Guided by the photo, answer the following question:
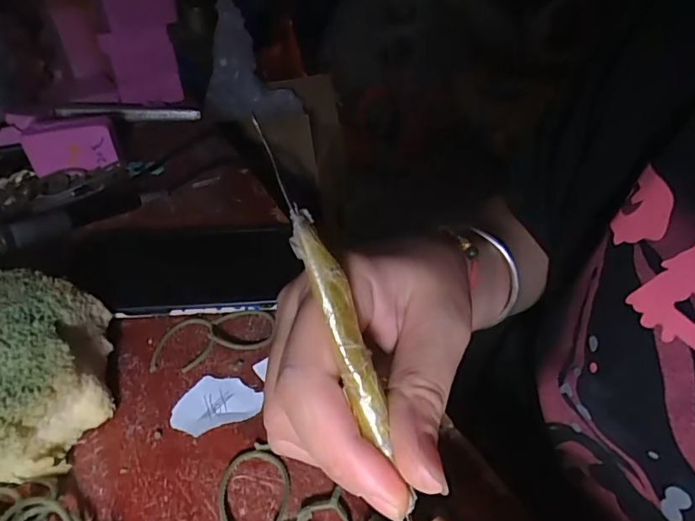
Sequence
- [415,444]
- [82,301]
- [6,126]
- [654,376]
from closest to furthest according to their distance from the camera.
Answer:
[415,444]
[654,376]
[82,301]
[6,126]

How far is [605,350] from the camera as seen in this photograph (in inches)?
8.99

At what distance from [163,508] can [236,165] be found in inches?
11.97

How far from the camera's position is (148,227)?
1.219ft

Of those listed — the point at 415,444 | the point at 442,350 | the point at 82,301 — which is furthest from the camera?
the point at 82,301

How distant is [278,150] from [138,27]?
0.792 feet

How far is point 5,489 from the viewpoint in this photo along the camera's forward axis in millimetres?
218

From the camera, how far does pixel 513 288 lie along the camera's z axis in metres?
0.288

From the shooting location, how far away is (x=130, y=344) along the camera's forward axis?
29.1 centimetres

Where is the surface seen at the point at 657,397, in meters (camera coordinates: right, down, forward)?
(0.127, 0.056, 0.205)

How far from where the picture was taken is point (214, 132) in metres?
0.491

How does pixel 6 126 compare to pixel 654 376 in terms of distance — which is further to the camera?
pixel 6 126

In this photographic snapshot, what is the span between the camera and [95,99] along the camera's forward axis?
0.507 metres

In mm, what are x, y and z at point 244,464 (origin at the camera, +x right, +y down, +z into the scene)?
(-51, 100, 237)

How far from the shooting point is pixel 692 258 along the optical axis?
0.668 ft

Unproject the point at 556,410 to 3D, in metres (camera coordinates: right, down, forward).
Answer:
(0.114, 0.082, 0.269)

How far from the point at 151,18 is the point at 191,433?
0.403m

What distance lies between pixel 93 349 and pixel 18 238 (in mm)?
118

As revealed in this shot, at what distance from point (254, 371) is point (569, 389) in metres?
0.168

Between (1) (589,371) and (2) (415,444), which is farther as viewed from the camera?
(1) (589,371)

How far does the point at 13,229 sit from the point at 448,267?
29.1 centimetres

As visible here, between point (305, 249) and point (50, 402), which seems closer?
point (305, 249)

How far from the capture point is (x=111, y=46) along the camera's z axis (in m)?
0.464
